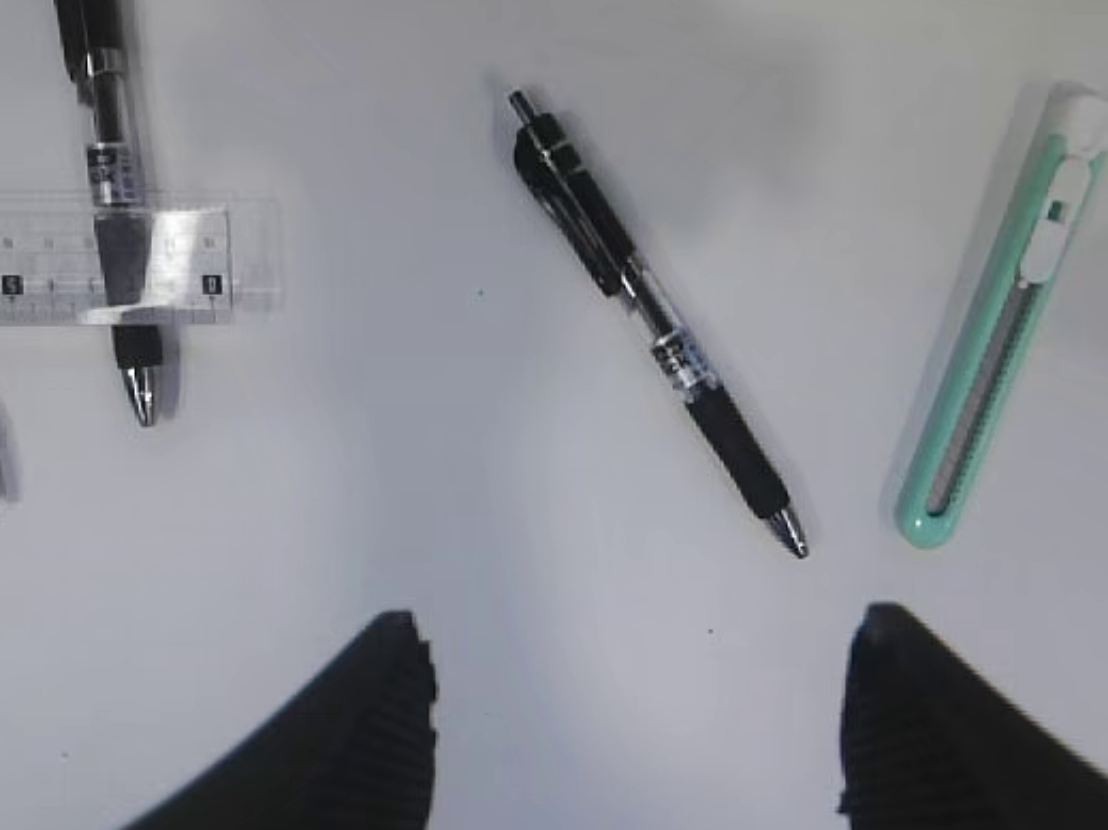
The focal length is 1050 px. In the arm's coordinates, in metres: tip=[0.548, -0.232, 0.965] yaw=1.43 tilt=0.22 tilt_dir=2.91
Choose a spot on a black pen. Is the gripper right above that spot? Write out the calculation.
Black pen: pixel (650, 321)
Spot straight below the gripper: (606, 382)
Offset right in the image ≈ 0.012 m
Offset up in the image ≈ 0.018 m
Image right, in the arm's axes = (cos(yaw), sin(yaw)) = (cos(1.43), sin(1.43)) = (0.140, 0.990)
Image up, in the arm's axes = (-sin(yaw), cos(yaw)) = (-0.990, 0.140)
Move = offset right × image right + offset up × image up = 0.012 × (0.140, 0.990) + 0.018 × (-0.990, 0.140) = (-0.016, 0.014) m
Goal = tip + move = (0.548, -0.232) + (-0.016, 0.014) = (0.532, -0.218) m
Distance to move = √((-0.016)² + 0.014²) = 0.021 m
Lined up (within 0.02 m)? 0.021 ≥ 0.02, so no
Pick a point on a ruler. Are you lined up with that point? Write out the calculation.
Ruler: pixel (41, 265)
Spot straight below the gripper: (606, 382)
Offset right in the image ≈ -0.144 m
Offset up in the image ≈ 0.032 m
Image right, in the arm's axes = (cos(yaw), sin(yaw)) = (cos(1.43), sin(1.43)) = (0.140, 0.990)
Image up, in the arm's axes = (-sin(yaw), cos(yaw)) = (-0.990, 0.140)
Move = offset right × image right + offset up × image up = -0.144 × (0.140, 0.990) + 0.032 × (-0.990, 0.140) = (-0.052, -0.138) m
Goal = tip + move = (0.548, -0.232) + (-0.052, -0.138) = (0.496, -0.370) m
Distance to move = √((-0.052)² + (-0.138)²) = 0.147 m
Lined up (within 0.02 m)? 0.147 ≥ 0.02, so no
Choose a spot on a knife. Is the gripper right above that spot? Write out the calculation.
Knife: pixel (1002, 355)
Spot straight below the gripper: (606, 382)
Offset right in the image ≈ 0.108 m
Offset up in the image ≈ 0.008 m
Image right, in the arm's axes = (cos(yaw), sin(yaw)) = (cos(1.43), sin(1.43)) = (0.140, 0.990)
Image up, in the arm's axes = (-sin(yaw), cos(yaw)) = (-0.990, 0.140)
Move = offset right × image right + offset up × image up = 0.108 × (0.140, 0.990) + 0.008 × (-0.990, 0.140) = (0.007, 0.108) m
Goal = tip + move = (0.548, -0.232) + (0.007, 0.108) = (0.555, -0.124) m
Distance to move = √(0.007² + 0.108²) = 0.108 m
Lined up (within 0.02 m)? 0.108 ≥ 0.02, so no
